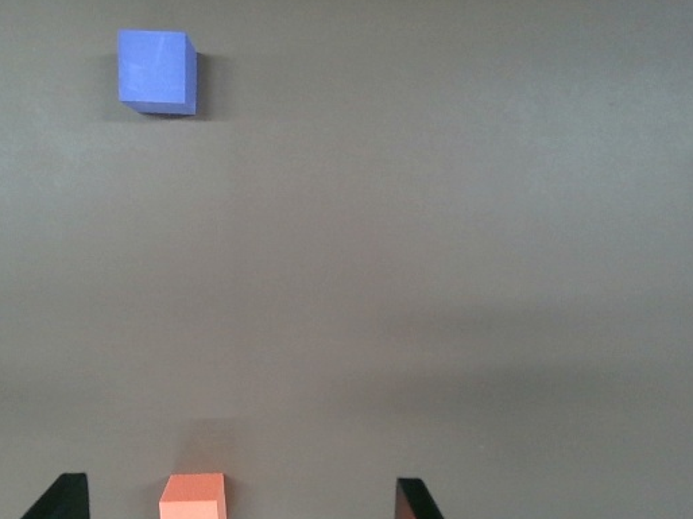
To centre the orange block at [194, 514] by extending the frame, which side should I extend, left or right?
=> left
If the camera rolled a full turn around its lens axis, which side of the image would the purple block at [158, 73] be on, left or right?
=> left
